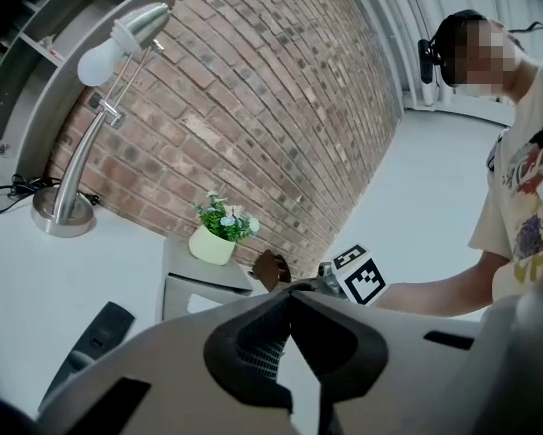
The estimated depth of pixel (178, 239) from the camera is 40.2cm.
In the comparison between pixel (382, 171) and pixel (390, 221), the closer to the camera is pixel (390, 221).
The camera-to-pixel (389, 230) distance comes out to 81.1cm.
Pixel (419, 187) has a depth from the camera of 76.5cm.
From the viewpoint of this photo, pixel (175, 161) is 39.9cm away.
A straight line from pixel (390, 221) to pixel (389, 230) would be 6.6cm long.
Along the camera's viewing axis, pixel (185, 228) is 48.3cm out.
